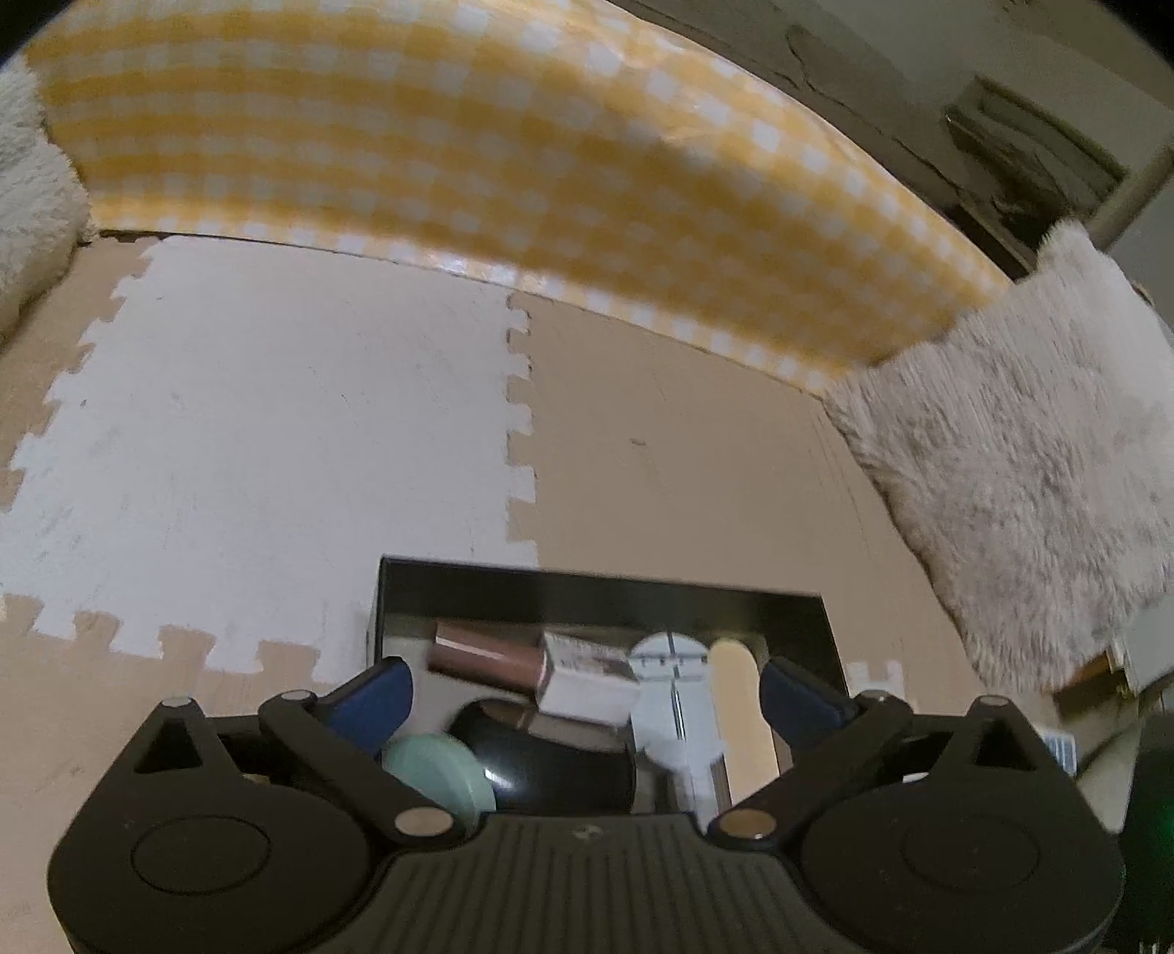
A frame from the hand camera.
Could you tell me how long the brown tube is in the real world?
Answer:
4.6 cm.
What's the distance from my viewpoint to the brown tube?
Answer:
20.8 cm.
Tell which is farther away: the white charger block near (588, 684) or the fluffy cushion near (1017, 442).
Answer:
The fluffy cushion.
